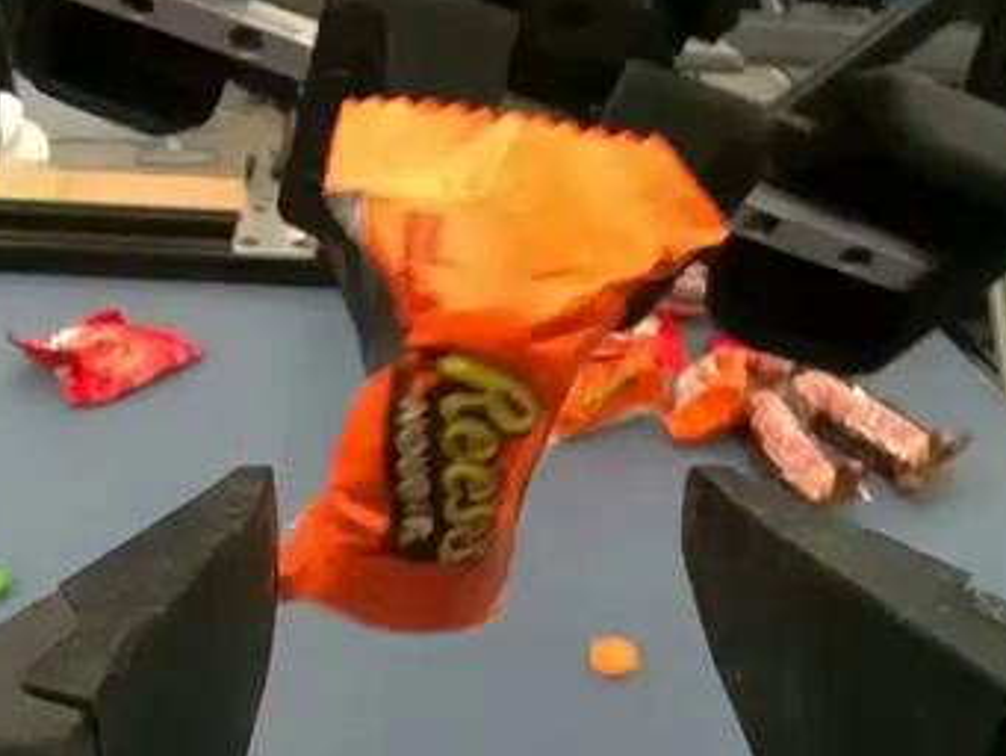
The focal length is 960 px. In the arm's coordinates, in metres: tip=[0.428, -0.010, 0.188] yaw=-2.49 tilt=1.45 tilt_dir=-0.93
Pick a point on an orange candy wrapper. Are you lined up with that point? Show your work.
Orange candy wrapper: pixel (517, 214)
Where the gripper would land if lowered straight down: (485, 527)
Offset right in the image ~ 0.000 m
Offset up in the image ~ 0.001 m
Image right, in the arm's axes = (cos(yaw), sin(yaw)) = (cos(-2.49), sin(-2.49)) = (-0.795, -0.606)
Image up, in the arm's axes = (-sin(yaw), cos(yaw)) = (0.606, -0.795)
Move = offset right * image right + offset up * image up = 0.000 * (-0.795, -0.606) + 0.001 * (0.606, -0.795) = (0.001, -0.001) m
Target = tip + move = (0.428, -0.010) + (0.001, -0.001) = (0.429, -0.011) m
Distance to move = sqrt(0.001**2 + (-0.001)**2) = 0.001 m
Lined up (within 0.02 m)? 0.001 < 0.02, so yes
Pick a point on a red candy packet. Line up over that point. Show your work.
Red candy packet: pixel (110, 355)
Where the gripper would land if lowered straight down: (485, 527)
Offset right in the image ~ -0.146 m
Offset up in the image ~ 0.339 m
Image right, in the arm's axes = (cos(yaw), sin(yaw)) = (cos(-2.49), sin(-2.49)) = (-0.795, -0.606)
Image up, in the arm's axes = (-sin(yaw), cos(yaw)) = (0.606, -0.795)
Move = offset right * image right + offset up * image up = -0.146 * (-0.795, -0.606) + 0.339 * (0.606, -0.795) = (0.322, -0.181) m
Target = tip + move = (0.428, -0.010) + (0.322, -0.181) = (0.750, -0.191) m
Distance to move = sqrt(0.322**2 + (-0.181)**2) = 0.369 m
Lined up to begin with (within 0.02 m)? 0.369 >= 0.02, so no
